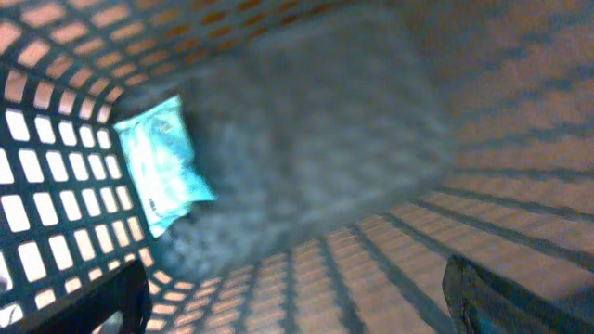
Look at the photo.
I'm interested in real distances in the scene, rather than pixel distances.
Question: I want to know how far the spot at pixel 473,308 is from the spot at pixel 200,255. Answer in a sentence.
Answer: A string stretched from the spot at pixel 473,308 to the spot at pixel 200,255 would measure 310 millimeters.

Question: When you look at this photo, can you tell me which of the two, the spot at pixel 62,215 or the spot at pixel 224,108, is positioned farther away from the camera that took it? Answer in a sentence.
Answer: Checking the spot at pixel 62,215 against the spot at pixel 224,108, the farther from the camera turns out to be the spot at pixel 224,108.

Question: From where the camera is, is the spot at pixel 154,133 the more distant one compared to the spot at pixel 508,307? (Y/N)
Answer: Y

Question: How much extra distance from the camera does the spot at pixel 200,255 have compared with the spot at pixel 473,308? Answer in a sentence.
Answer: Taking the spot at pixel 473,308 as the reference, the spot at pixel 200,255 is farther away by 262 millimeters.

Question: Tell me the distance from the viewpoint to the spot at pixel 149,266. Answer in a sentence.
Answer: The spot at pixel 149,266 is at a depth of 315 millimeters.

